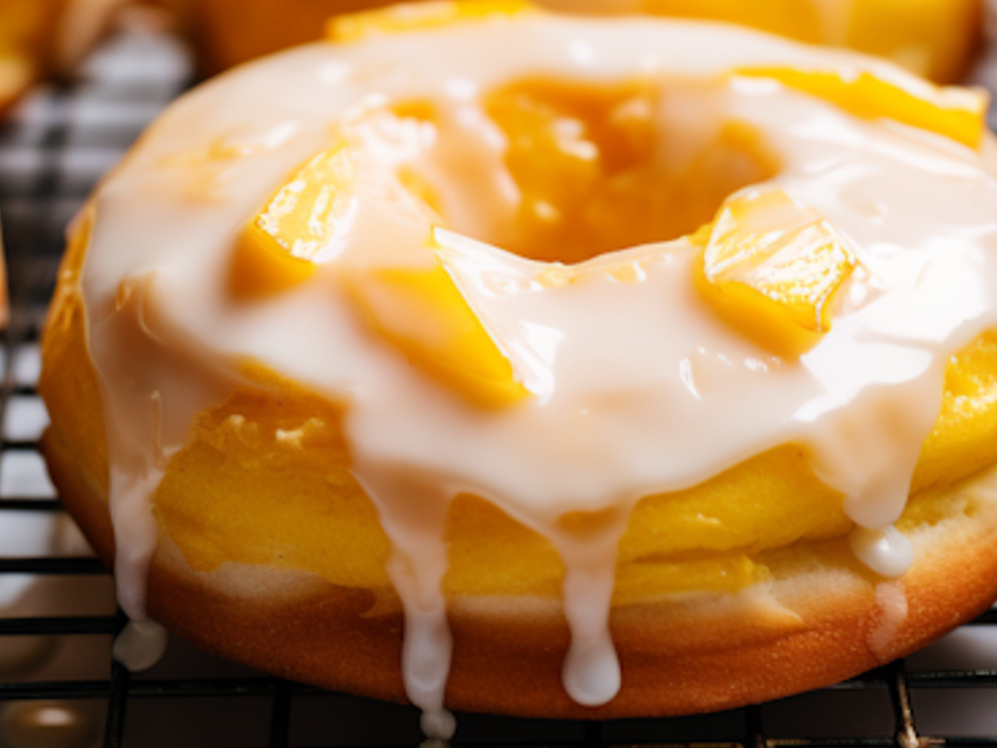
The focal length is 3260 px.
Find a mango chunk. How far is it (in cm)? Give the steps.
Location: (892, 98)
Edges: (738, 71), (984, 120)
Size in the image = sqrt((984 - 738)^2 + (120 - 71)^2) = 251 px
True size: about 2.4 cm
Depth = focal length * true size / size in the image = 3260 * 2.4 / 251 = 31.2 cm
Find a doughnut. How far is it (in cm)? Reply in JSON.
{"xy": [562, 361], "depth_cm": 27.4}
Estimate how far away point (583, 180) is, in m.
0.31
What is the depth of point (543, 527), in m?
0.27
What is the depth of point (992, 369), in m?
0.28
